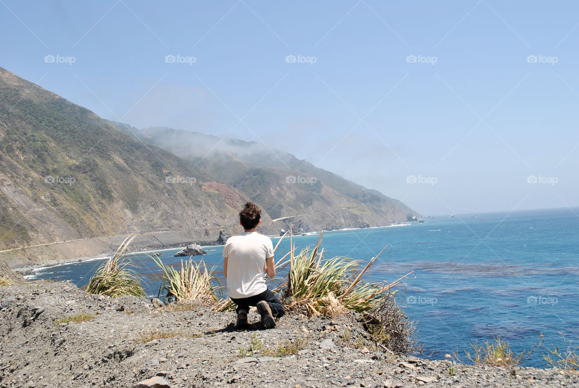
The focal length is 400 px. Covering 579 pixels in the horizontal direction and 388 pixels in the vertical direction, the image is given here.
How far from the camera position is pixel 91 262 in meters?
58.9

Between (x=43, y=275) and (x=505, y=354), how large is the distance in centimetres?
5012

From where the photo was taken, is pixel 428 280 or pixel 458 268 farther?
pixel 458 268

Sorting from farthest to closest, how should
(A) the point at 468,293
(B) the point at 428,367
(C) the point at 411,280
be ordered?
1. (C) the point at 411,280
2. (A) the point at 468,293
3. (B) the point at 428,367

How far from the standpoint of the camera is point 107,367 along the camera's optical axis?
13.5ft

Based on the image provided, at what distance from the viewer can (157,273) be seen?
34812 millimetres

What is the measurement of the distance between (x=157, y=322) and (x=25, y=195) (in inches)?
2898

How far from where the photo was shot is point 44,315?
651cm

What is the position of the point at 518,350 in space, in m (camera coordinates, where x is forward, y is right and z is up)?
(13.99, 8.07, -5.52)

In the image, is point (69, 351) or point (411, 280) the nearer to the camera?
point (69, 351)

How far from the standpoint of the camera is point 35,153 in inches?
3076

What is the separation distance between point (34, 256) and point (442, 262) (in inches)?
2190

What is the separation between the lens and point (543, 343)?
14711 mm

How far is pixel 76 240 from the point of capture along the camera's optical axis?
6794 centimetres

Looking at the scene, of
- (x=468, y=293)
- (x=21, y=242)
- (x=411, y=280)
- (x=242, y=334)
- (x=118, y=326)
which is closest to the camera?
(x=242, y=334)

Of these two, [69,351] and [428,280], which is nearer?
[69,351]

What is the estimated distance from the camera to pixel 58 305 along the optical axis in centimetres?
703

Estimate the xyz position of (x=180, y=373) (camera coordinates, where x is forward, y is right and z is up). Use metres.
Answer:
(3.42, -0.94, -1.55)

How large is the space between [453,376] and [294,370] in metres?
1.36

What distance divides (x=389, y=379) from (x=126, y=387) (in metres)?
2.24

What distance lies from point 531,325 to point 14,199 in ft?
235

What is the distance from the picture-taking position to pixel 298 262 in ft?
20.3

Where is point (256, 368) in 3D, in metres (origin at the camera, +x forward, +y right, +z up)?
(3.46, -0.29, -1.52)
